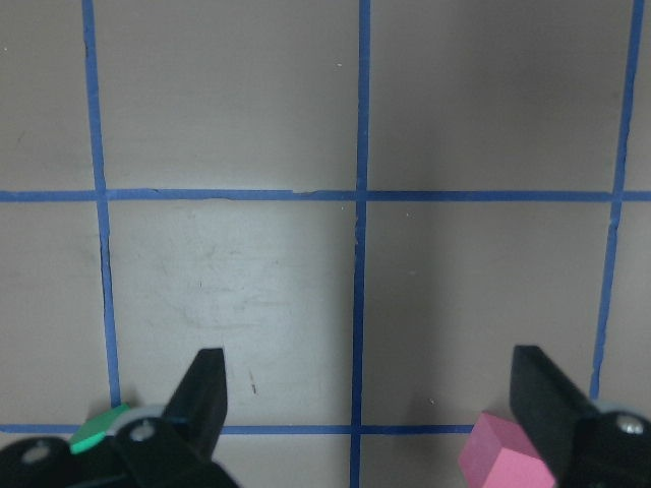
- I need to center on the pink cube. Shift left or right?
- right
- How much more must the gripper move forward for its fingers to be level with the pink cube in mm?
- around 230 mm
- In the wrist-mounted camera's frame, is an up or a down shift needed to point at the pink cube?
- down
